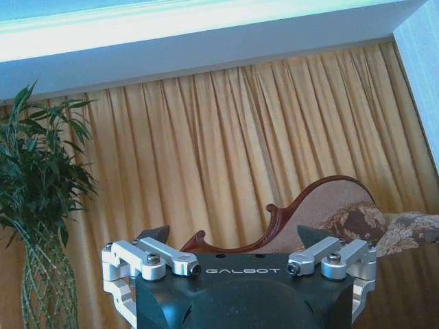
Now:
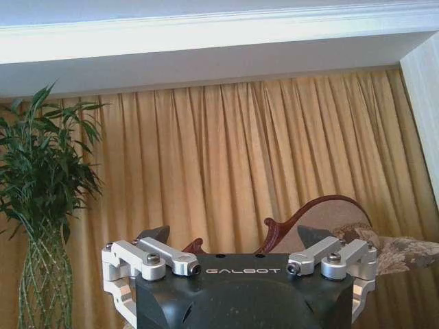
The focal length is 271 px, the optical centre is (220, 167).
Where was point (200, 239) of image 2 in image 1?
[202, 231]
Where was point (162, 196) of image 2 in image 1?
[160, 191]
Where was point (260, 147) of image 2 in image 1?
[256, 133]
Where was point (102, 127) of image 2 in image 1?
[91, 125]
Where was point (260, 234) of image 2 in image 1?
[263, 221]
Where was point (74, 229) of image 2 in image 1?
[72, 232]
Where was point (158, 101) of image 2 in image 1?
[148, 94]
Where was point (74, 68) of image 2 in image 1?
[56, 64]
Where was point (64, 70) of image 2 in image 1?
[46, 68]
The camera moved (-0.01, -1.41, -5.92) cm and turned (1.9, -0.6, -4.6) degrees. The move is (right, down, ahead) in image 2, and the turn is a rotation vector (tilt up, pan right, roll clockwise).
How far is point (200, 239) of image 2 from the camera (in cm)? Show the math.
Same point in image 1: (202, 231)
Lens distortion: small
Corrected for the turn = (202, 231) rotated by (-1.9, 0.6, 4.6) degrees = (199, 239)
Disparity in x = 199 − 200 = -1 px, too small to triangulate
Depth ≈ 204.6 cm
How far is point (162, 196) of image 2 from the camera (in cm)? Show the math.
Same point in image 1: (160, 191)
Lens distortion: small
Corrected for the turn = (160, 191) rotated by (-1.9, 0.6, 4.6) degrees = (161, 195)
Disparity in x = 161 − 162 = -1 px, too small to triangulate
Depth ≈ 259.0 cm
